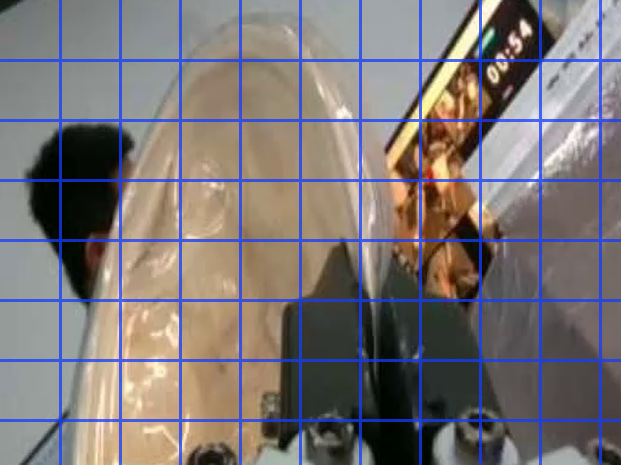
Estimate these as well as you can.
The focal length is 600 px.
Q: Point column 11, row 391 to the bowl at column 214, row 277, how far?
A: Approximately 2710 mm.
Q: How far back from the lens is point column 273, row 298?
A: Approximately 193 mm.
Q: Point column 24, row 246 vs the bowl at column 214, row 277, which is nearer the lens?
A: The bowl at column 214, row 277.
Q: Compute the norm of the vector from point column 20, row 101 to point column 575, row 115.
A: Approximately 3260 mm.
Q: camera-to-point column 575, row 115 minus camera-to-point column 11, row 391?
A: Approximately -2225 mm.
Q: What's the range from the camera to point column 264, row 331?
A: Approximately 195 mm.
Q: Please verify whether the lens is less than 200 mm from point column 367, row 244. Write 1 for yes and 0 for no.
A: 1
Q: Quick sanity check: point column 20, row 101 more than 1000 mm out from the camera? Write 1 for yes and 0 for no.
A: 1
